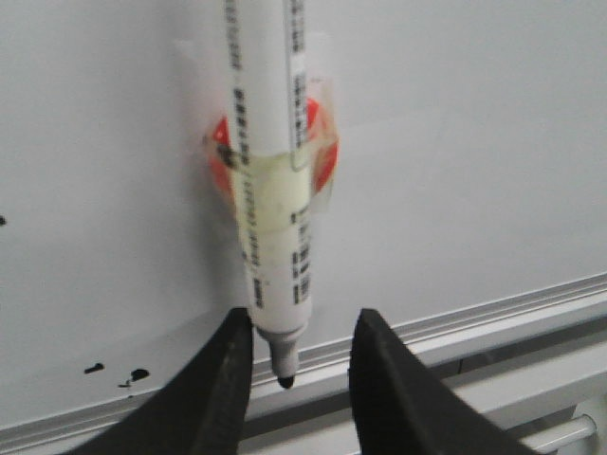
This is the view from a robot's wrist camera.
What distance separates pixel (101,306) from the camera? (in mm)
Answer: About 119 mm
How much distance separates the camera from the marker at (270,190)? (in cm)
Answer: About 9.0 cm
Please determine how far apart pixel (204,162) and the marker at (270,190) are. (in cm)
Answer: About 2.7 cm
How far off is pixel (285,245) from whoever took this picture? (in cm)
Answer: About 9.8 cm
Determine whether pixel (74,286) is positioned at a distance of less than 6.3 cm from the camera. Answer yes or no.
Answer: No
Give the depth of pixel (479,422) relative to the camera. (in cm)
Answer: About 7.0 cm
